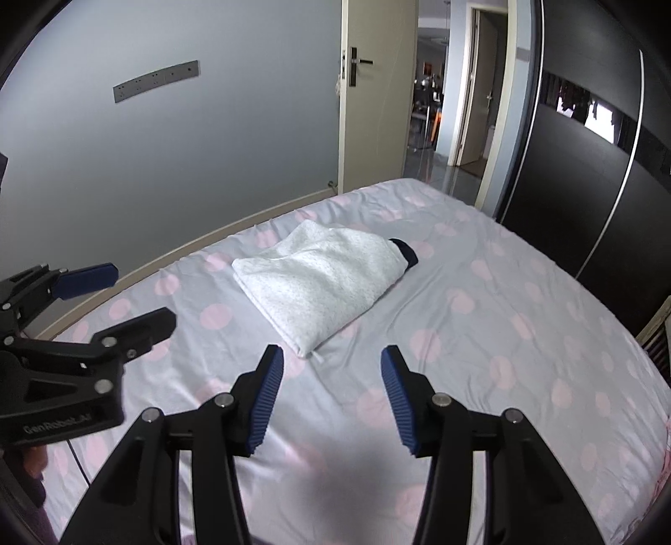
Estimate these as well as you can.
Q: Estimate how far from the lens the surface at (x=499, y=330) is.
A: approximately 46.0 centimetres
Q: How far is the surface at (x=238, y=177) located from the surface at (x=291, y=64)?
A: approximately 72.4 centimetres
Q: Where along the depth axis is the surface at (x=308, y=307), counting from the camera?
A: approximately 44.7 centimetres
